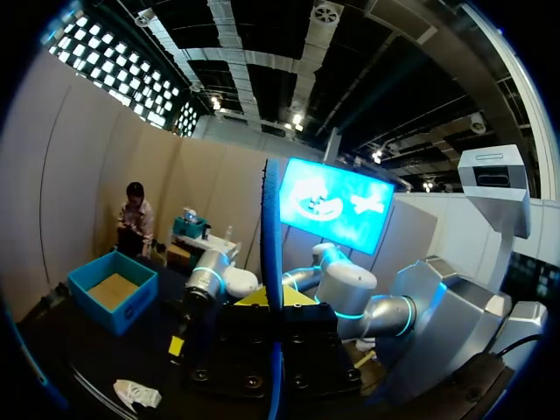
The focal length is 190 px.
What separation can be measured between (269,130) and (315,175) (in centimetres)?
622.3

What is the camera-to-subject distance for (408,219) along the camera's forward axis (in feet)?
6.67

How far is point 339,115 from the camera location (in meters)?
5.11

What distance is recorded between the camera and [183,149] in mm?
2451

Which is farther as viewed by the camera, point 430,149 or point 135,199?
point 430,149

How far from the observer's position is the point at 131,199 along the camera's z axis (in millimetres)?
1416

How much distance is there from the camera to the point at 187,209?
197.3cm

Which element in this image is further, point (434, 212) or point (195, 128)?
point (195, 128)

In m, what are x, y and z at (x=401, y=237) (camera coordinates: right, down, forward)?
(1.632, 0.309, 2.065)

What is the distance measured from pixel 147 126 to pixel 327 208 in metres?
2.50

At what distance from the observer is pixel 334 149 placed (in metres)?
5.89

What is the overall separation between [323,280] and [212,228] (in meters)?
2.28

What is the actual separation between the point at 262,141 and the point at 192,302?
7435mm

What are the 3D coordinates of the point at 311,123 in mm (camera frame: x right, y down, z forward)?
(1193, -3330, 6163)

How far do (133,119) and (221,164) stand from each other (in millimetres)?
1411

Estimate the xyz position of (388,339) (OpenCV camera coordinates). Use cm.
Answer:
(33.5, 38.2, 39.6)

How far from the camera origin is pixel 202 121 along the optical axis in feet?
22.65

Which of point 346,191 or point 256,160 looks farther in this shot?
point 256,160

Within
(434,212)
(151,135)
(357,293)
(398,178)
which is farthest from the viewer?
(398,178)

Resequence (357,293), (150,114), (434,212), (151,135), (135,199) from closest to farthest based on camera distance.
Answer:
(357,293) < (135,199) < (151,135) < (434,212) < (150,114)

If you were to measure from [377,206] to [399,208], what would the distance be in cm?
93.8

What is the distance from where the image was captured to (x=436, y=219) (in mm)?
1922

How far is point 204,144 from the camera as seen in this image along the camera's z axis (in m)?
2.41
